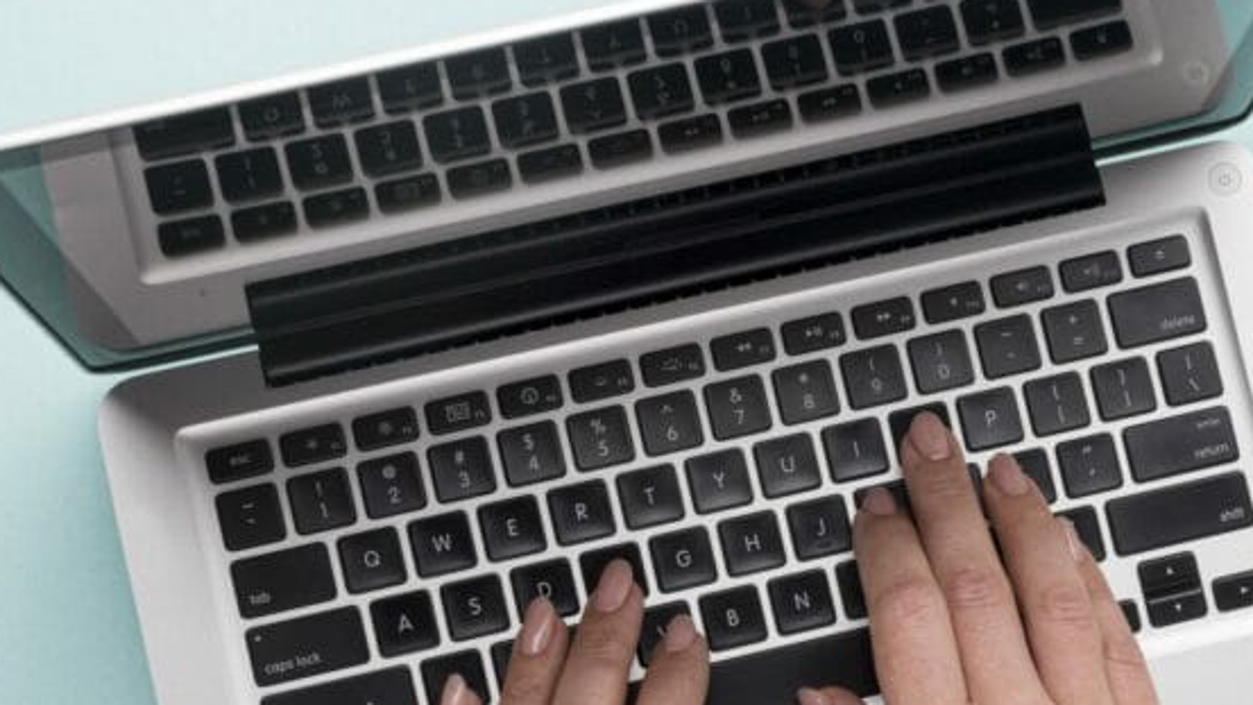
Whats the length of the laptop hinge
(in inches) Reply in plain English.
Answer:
Best guess, 8.8 in.
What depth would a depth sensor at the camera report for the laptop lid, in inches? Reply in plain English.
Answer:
The laptop lid sits about 23.4 in away.
